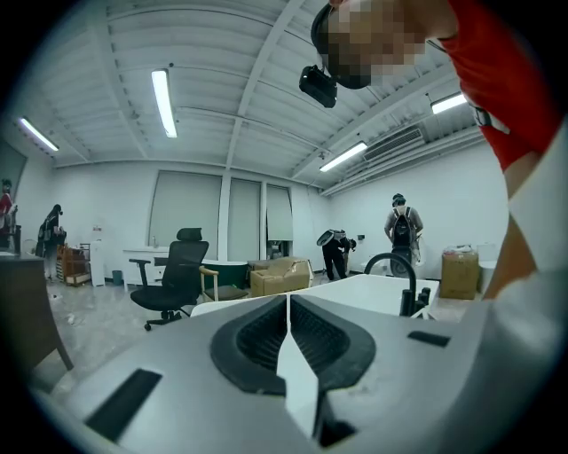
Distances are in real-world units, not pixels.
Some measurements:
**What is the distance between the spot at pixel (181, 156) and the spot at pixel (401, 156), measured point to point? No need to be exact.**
~4.7 m.

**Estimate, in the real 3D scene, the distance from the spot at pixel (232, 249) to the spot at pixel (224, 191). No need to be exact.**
~1.4 m.

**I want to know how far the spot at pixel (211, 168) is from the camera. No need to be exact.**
~2.9 m.

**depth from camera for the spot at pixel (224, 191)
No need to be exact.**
~3.0 m.

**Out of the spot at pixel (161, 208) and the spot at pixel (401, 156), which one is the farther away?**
The spot at pixel (161, 208).

